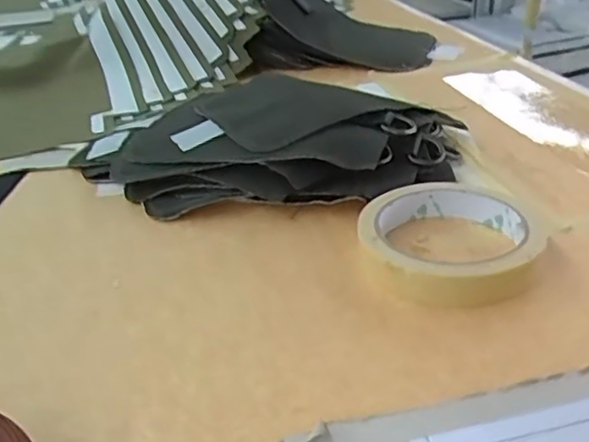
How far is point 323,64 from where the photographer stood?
2.177 ft

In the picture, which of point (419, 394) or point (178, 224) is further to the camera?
point (178, 224)

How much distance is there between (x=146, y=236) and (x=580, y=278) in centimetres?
24.5

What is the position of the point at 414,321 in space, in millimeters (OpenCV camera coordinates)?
(57, 48, 300)

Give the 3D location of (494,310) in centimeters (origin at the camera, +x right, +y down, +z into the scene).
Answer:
(9.6, 4.3, 30.0)

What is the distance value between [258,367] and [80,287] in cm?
12.2

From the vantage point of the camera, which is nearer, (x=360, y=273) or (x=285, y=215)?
(x=360, y=273)

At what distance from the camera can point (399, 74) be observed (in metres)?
0.638

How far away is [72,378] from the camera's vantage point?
0.919 ft

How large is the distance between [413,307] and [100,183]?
25.0cm

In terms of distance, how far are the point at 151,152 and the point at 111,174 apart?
0.035m

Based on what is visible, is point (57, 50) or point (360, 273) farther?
point (57, 50)

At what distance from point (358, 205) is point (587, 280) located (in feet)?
0.431

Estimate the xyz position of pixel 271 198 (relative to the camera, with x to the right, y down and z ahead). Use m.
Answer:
(-0.015, -0.014, 0.395)

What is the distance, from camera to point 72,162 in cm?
48.3

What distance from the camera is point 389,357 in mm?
283

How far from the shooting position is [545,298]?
1.008ft

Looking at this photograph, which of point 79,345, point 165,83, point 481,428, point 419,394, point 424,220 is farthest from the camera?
point 165,83

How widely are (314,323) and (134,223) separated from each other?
0.151 meters

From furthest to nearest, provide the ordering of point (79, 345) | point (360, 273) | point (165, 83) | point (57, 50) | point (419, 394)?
point (57, 50) > point (165, 83) > point (360, 273) > point (79, 345) > point (419, 394)

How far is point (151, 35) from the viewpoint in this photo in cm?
66.9

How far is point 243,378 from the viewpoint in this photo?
0.272m

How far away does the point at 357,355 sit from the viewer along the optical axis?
11.21 inches
